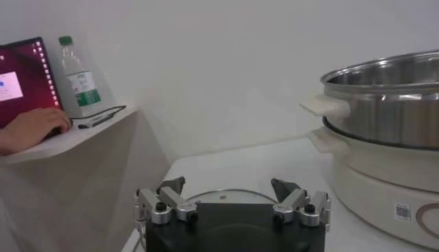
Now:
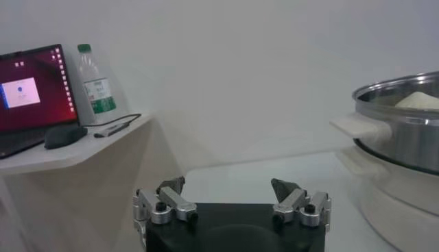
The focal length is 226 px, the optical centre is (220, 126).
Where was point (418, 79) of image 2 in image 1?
[380, 64]
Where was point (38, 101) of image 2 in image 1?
[21, 95]
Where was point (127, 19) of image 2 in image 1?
[108, 11]
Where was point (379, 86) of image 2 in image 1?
[347, 71]
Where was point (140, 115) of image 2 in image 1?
[125, 107]
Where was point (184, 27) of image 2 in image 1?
[165, 18]
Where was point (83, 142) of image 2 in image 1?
[68, 133]
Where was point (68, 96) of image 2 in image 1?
[52, 89]
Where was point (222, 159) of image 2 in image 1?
[207, 147]
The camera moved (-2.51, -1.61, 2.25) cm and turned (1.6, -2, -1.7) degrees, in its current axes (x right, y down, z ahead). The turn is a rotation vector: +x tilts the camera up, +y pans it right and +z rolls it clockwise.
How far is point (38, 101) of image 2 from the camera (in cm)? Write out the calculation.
Match in image 1: (21, 95)
Lens distortion: small
Corrected for the turn = (21, 95) rotated by (-1.6, 2, 1.7) degrees = (36, 97)
Disparity in y = 97 - 101 = -4 px, too small to triangulate
Estimated depth ~ 73.4 cm
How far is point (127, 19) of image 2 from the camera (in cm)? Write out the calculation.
Match in image 1: (108, 11)
Lens distortion: small
Corrected for the turn = (108, 11) rotated by (-1.6, 2, 1.7) degrees = (122, 18)
Disparity in x = 122 - 127 = -5 px, too small to triangulate
Estimated depth ~ 66.2 cm
